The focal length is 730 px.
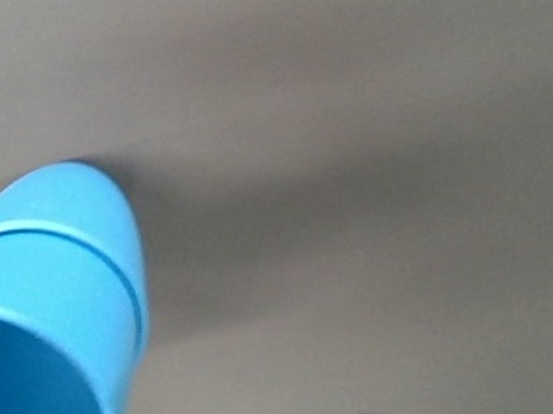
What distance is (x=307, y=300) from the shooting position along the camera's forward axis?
37.3 cm

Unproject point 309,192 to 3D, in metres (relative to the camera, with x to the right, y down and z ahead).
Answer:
(0.015, -0.007, 0.352)

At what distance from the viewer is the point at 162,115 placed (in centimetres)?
32.8

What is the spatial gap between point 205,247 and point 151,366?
7.1 cm

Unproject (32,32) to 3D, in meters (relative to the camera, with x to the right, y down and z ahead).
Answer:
(-0.107, -0.076, 0.306)

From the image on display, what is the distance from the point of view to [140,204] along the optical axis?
0.341 m

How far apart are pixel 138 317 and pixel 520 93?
208 millimetres

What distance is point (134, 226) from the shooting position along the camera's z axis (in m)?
0.316

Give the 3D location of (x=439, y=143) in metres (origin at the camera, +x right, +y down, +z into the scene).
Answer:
(0.076, -0.030, 0.353)

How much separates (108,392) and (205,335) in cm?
17.5

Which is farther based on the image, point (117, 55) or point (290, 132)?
point (290, 132)

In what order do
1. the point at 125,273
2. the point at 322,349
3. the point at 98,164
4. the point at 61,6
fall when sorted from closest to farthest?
the point at 125,273, the point at 61,6, the point at 98,164, the point at 322,349

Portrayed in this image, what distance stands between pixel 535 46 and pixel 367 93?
7.9 centimetres

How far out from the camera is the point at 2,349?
26.5 centimetres

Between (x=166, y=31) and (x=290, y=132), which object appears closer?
(x=166, y=31)

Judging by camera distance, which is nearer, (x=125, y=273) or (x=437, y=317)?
(x=125, y=273)

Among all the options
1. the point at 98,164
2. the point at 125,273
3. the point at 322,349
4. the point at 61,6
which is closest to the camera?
the point at 125,273

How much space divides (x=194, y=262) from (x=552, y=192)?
178 mm

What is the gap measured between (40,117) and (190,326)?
0.128m

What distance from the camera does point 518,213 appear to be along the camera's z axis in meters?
0.372

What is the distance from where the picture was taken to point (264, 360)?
1.252ft

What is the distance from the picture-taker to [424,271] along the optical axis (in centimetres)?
37.6

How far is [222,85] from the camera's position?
0.327 metres
